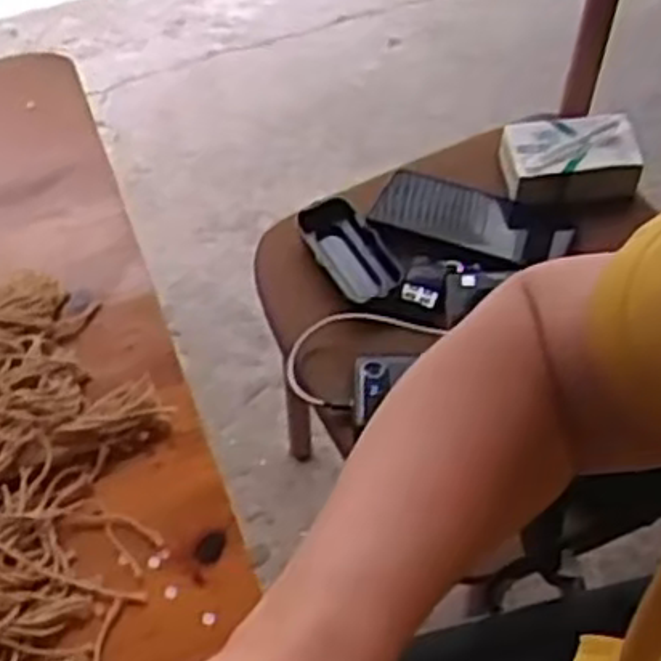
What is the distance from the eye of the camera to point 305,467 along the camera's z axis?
1.246 metres

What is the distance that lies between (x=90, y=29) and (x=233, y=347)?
0.618 metres

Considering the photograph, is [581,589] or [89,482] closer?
[89,482]

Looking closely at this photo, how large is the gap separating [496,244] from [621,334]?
0.614 meters

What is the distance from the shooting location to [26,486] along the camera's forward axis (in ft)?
1.458

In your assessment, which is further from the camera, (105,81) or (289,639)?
(105,81)

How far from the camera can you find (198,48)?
1621 mm

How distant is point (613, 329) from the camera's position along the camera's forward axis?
363mm

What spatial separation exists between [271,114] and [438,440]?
127.2 centimetres

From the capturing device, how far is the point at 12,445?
451 millimetres

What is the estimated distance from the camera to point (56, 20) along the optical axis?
5.423ft

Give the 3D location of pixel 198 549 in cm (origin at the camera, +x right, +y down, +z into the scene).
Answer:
(-5.6, 9.3, 44.0)

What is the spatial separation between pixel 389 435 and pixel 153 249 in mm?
1054

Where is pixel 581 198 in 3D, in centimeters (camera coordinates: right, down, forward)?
(21.7, -11.4, 92.6)

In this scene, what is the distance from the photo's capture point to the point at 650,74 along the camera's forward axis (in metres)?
1.583

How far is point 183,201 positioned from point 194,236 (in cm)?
6.2

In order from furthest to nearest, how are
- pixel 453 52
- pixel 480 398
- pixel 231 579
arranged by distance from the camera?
pixel 453 52 > pixel 231 579 > pixel 480 398

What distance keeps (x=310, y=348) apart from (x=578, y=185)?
27.5 cm

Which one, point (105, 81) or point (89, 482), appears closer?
point (89, 482)

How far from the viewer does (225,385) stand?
1.283m

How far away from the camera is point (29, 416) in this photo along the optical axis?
0.457m

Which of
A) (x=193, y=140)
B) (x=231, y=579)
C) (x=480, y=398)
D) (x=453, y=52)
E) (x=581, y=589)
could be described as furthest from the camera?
(x=453, y=52)

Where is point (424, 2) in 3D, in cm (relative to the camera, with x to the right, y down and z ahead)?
(14.8, -52.0, 169.6)
